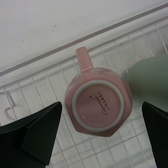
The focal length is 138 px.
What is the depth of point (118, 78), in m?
0.13
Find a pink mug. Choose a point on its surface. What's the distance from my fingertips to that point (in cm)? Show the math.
Where the fingertips would meet: pixel (100, 102), depth ≈ 14.9 cm
Pink mug: pixel (98, 105), depth ≈ 12.6 cm
Forward = object depth − fingertip depth = 12.6 − 14.9 = -2.3 cm
Right of the fingertips ≈ -0.2 cm
Down from the fingertips ≈ 0.0 cm
Straight-line distance = √(forward² + right² + down²) = √((-2.3)² + (-0.2)² + 0.0²) = 2.3 cm
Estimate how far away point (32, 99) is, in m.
0.28
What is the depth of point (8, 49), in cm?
27.8
